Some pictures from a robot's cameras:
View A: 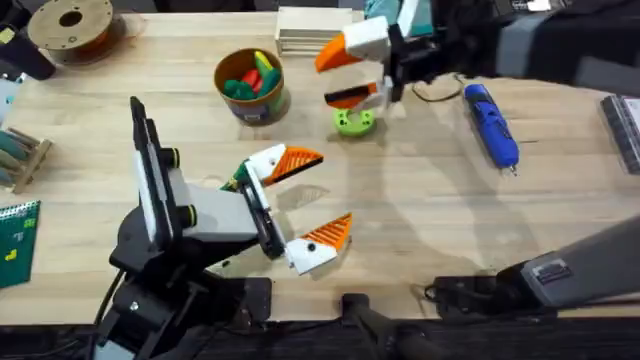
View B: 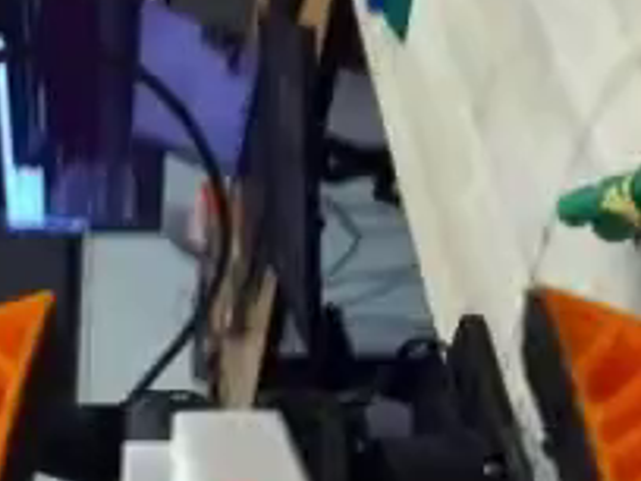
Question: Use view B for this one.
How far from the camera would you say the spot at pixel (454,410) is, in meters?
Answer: It's about 0.632 m away.

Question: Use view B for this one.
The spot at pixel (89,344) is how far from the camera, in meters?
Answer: Roughly 1.912 m from the viewpoint.

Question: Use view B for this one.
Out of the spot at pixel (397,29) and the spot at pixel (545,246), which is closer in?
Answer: I'd say the spot at pixel (545,246).

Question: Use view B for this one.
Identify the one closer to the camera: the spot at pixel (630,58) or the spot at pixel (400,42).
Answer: The spot at pixel (630,58) is closest.

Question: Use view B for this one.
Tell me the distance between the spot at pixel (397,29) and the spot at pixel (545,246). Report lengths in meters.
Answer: About 0.310 m.

